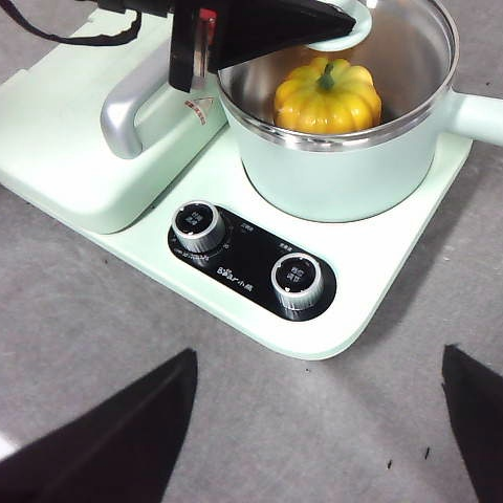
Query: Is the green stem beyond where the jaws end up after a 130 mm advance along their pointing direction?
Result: Yes
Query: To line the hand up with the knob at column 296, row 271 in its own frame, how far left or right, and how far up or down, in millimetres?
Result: Left by 15 mm, down by 52 mm
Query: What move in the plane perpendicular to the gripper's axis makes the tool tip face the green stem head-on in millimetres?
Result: Right by 6 mm, up by 62 mm
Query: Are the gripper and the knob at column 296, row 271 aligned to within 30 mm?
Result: No
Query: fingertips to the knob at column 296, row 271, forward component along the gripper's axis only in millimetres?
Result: About 176 mm
